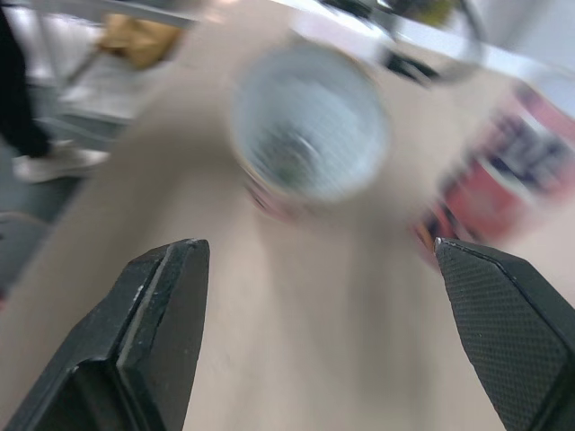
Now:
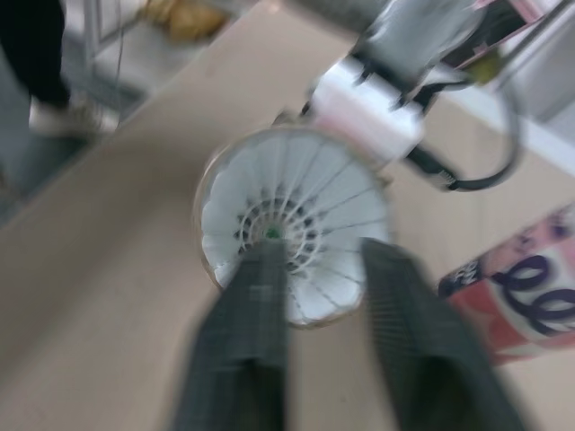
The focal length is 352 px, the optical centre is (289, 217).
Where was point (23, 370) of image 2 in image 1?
hidden
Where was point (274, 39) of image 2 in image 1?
[239, 23]
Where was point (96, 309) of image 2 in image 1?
hidden
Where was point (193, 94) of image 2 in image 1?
[183, 84]
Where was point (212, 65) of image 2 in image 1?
[192, 57]
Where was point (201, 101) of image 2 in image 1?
[191, 88]
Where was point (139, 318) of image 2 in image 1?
hidden
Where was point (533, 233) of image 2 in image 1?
[513, 114]
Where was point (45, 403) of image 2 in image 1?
hidden
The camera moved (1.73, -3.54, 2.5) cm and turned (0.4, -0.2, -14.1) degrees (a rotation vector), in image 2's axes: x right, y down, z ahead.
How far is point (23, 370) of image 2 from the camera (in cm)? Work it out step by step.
Match in image 1: hidden, so can't triangulate
Depth ≈ 15.8 cm
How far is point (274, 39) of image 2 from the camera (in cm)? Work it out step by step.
Match in image 1: (239, 23)
Lens distortion: small
Corrected for the turn = (239, 23) rotated by (-0.4, 0.2, 14.1) degrees = (289, 20)
Disparity in y = 20 - 39 = -19 px
Pixels from centre = 20 - 217 = -197 px
Depth = (focal length * move down - pixels from centre * move ahead) / disparity = (352 * (-3.54) - (-197) * 2.5) / (-19) = (-1246.08 - (-492.5)) / (-19) = -753.58 / (-19) = 39.7 cm
